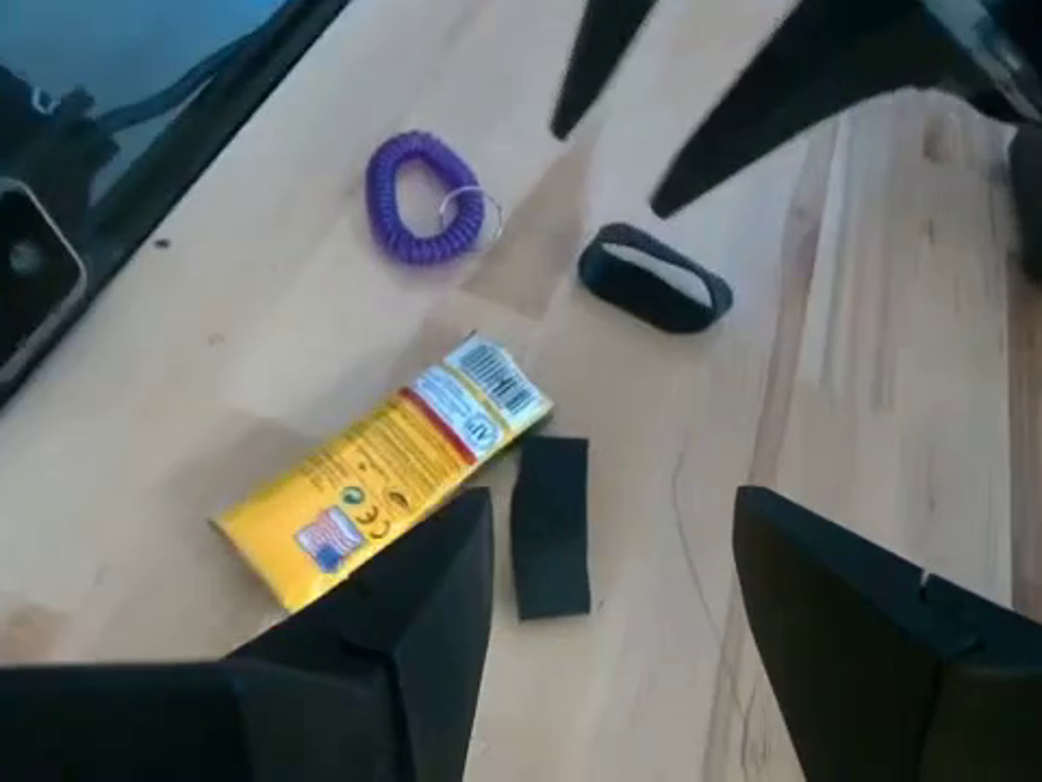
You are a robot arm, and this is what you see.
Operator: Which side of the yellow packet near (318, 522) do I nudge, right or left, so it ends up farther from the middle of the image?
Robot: right
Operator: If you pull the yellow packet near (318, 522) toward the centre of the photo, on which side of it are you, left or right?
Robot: right
